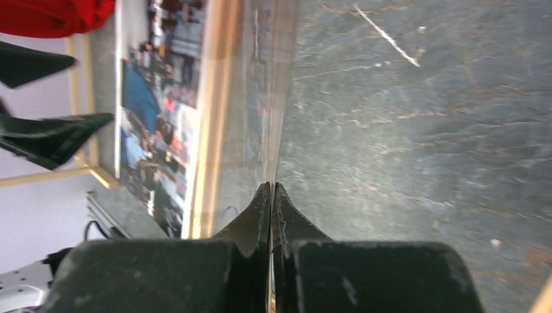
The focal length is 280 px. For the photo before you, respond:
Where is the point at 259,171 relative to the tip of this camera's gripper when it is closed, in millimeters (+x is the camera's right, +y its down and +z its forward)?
(-15, -1, 157)

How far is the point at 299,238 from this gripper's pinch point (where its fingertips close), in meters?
0.073

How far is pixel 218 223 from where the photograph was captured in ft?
1.218

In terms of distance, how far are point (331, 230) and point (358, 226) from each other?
0.027 meters

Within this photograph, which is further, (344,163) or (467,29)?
(344,163)

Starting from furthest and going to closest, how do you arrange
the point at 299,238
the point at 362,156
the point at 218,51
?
1. the point at 218,51
2. the point at 362,156
3. the point at 299,238

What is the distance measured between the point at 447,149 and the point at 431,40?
7.1cm

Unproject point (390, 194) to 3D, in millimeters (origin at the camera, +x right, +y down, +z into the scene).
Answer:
(87, 28, 211)

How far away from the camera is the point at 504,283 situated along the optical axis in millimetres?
171

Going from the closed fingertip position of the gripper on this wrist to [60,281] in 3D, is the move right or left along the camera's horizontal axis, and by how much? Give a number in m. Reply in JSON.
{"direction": "left", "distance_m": 0.022}

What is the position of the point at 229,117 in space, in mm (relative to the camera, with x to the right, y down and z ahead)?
(-53, -46, 328)

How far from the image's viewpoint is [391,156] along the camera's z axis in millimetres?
207

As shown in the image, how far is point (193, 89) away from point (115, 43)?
0.289 metres

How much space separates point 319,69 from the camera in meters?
0.238

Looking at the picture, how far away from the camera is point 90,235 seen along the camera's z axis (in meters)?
0.816

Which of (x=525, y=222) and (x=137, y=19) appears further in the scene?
(x=137, y=19)

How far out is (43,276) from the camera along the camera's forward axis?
1.608ft

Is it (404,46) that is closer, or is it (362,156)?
(404,46)

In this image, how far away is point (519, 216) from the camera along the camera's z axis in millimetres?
162

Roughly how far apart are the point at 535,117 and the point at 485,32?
0.180ft

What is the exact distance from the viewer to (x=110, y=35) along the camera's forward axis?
54.6cm

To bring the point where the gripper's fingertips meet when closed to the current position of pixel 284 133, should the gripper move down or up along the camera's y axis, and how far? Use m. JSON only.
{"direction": "up", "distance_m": 0.040}

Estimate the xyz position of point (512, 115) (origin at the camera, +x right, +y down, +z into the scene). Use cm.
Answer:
(13.5, -2.4, 15.8)

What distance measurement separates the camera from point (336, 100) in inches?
9.11

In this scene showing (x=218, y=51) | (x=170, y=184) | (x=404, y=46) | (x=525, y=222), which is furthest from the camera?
(x=170, y=184)

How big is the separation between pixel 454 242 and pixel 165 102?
39.3cm
